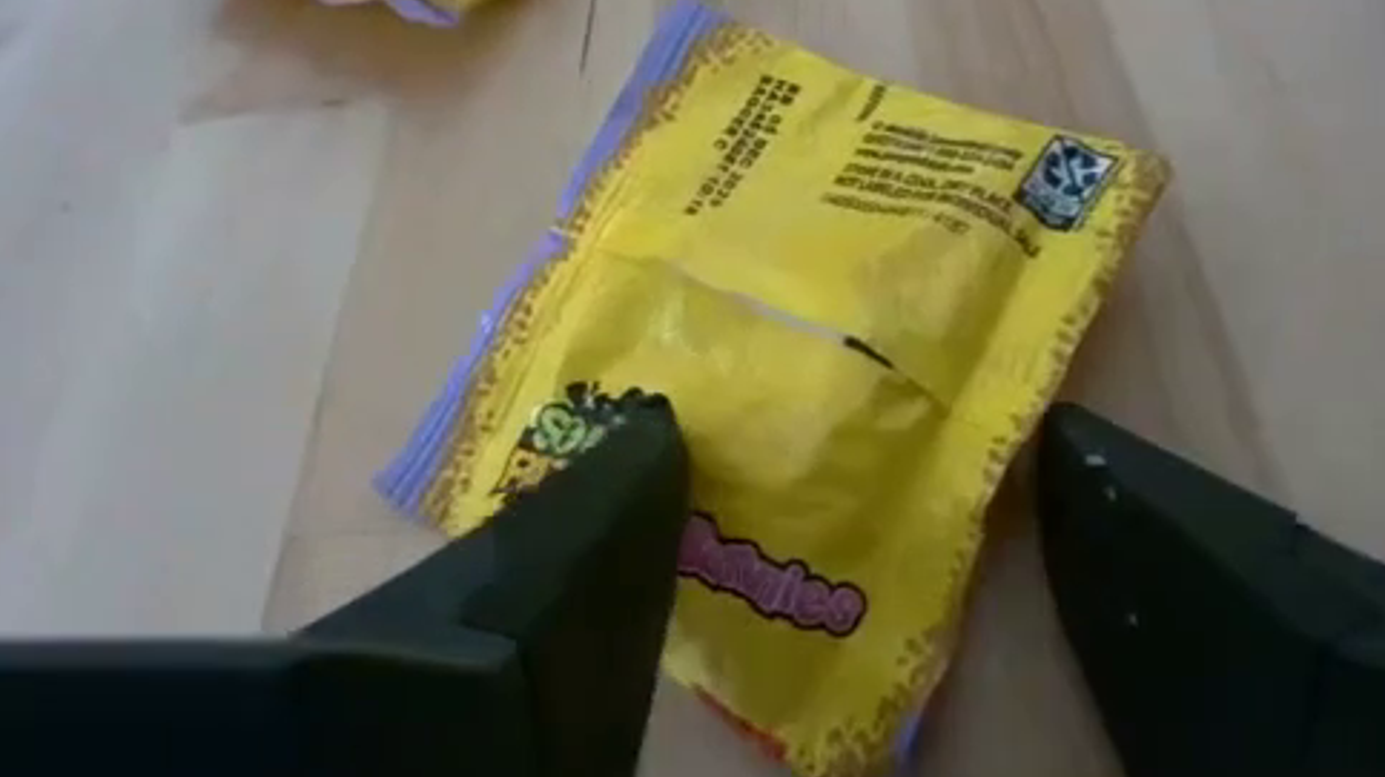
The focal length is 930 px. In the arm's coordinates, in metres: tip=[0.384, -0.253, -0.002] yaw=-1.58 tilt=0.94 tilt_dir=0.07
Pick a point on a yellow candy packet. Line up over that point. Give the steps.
Yellow candy packet: pixel (821, 265)
Going straight down, the gripper lands at: (862, 445)
Offset right in the picture ≈ -0.003 m
Offset up in the picture ≈ 0.017 m
Picture right, in the arm's axes = (cos(yaw), sin(yaw)) = (cos(-1.58), sin(-1.58)) = (-0.009, -1.000)
Picture up, in the arm's axes = (-sin(yaw), cos(yaw)) = (1.000, -0.009)
Move = offset right × picture right + offset up × picture up = -0.003 × (-0.009, -1.000) + 0.017 × (1.000, -0.009) = (0.017, 0.003) m
Target = tip + move = (0.384, -0.253) + (0.017, 0.003) = (0.401, -0.250) m
Distance to move = √(0.017² + 0.003²) = 0.017 m
Lined up before moving (within 0.02 m)? 0.017 < 0.02, so yes
